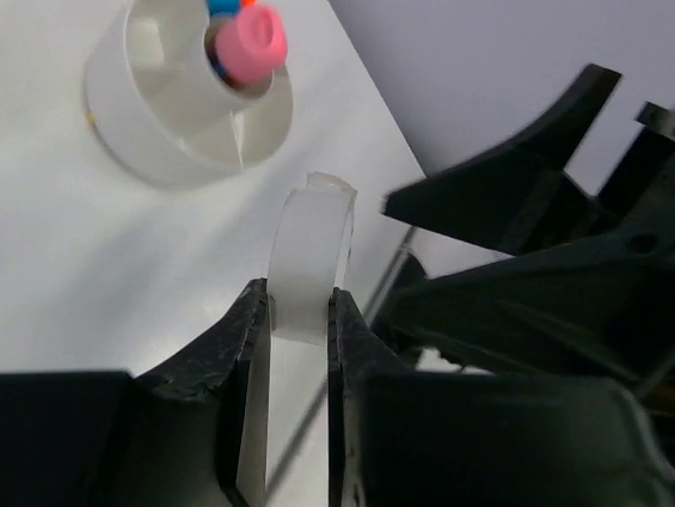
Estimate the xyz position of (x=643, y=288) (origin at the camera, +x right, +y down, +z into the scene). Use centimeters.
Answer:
(9.4, 1.1, 14.6)

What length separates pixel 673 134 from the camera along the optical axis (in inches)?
7.62

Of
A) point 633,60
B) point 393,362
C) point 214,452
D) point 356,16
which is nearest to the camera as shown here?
point 214,452

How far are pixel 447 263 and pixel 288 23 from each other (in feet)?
1.348

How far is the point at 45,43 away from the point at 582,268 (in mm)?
393

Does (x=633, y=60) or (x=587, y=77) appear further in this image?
(x=633, y=60)

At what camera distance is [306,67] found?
563 mm

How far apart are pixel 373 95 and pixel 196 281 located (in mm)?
392

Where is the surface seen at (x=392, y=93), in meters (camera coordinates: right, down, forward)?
(0.084, -0.243, 0.713)

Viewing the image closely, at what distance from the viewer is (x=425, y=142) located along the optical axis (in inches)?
29.51

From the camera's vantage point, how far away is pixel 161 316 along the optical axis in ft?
1.262

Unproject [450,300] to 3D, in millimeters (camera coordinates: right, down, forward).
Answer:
(39, 16, 162)

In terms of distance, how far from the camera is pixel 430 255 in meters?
0.699

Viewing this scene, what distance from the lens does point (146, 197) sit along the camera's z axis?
15.26 inches

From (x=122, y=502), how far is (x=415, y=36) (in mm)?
690

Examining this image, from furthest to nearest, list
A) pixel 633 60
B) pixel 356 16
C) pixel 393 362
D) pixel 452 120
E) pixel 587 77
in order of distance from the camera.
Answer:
pixel 452 120
pixel 356 16
pixel 633 60
pixel 587 77
pixel 393 362

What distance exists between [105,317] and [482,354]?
0.958 ft

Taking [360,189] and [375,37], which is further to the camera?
[375,37]

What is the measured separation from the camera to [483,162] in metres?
0.236

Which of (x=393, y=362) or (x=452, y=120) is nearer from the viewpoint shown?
(x=393, y=362)

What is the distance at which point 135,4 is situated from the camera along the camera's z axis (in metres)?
0.315

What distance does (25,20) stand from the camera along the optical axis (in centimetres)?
33.5

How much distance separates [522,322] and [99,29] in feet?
1.305
